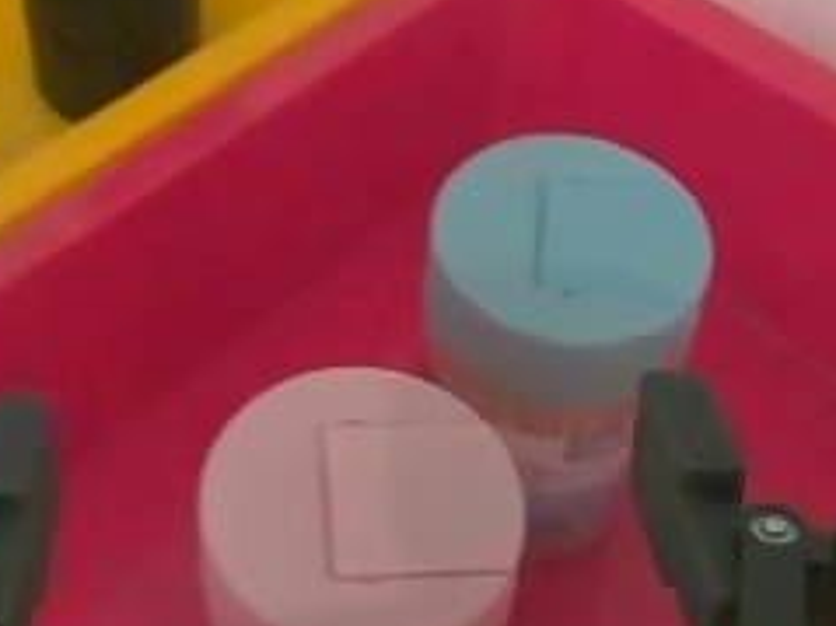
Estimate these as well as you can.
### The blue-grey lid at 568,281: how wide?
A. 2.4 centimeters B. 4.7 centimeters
B. 4.7 centimeters

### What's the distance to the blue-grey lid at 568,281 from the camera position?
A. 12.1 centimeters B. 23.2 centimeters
B. 23.2 centimeters

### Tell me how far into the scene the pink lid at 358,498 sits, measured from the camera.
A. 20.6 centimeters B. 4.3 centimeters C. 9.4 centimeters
A. 20.6 centimeters

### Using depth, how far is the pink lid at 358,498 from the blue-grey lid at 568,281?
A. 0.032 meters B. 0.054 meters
B. 0.054 meters

